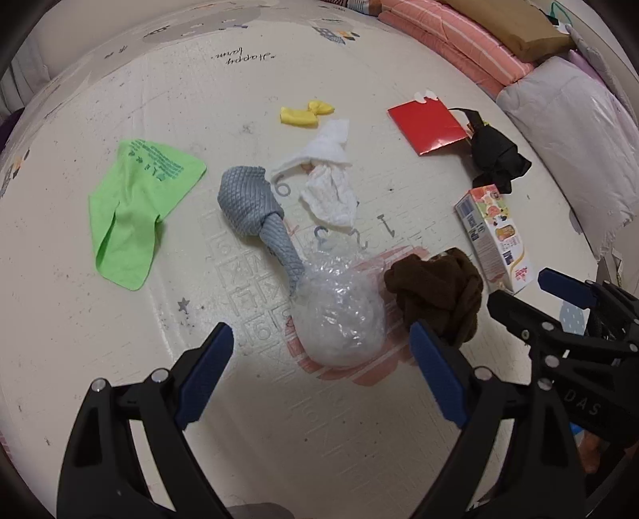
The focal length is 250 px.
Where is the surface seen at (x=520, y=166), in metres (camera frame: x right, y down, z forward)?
(0.258, -0.120, 0.221)

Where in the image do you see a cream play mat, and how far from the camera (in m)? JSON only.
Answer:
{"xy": [120, 319], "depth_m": 0.153}

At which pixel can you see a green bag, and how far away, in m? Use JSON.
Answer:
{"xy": [132, 208], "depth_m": 0.171}

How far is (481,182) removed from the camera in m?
0.263

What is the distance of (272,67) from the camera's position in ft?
0.983

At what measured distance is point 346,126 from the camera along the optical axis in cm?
23.3

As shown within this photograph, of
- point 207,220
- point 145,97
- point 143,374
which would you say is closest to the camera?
point 143,374

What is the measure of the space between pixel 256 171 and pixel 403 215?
148 mm

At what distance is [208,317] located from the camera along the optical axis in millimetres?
172

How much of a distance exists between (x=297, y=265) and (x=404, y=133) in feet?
0.806

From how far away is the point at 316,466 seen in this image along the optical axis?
14.3 centimetres

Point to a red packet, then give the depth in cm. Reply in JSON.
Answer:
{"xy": [427, 124], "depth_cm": 27.0}

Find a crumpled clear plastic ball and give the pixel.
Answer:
(340, 319)

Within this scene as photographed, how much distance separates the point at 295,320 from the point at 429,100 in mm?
341

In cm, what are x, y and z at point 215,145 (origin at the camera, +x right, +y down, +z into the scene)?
(-11.6, -12.4, 22.9)

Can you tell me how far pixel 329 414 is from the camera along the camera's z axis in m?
0.162

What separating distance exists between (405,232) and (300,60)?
13.68 inches

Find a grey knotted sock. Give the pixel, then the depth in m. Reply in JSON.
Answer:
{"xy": [260, 216], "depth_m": 0.174}

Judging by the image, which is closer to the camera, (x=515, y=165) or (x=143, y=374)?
(x=143, y=374)

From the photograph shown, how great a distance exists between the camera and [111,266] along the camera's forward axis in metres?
0.164

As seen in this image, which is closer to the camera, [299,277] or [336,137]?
[299,277]

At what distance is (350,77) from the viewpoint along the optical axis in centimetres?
31.7

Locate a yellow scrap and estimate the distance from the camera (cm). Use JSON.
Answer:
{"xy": [304, 114], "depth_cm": 25.3}
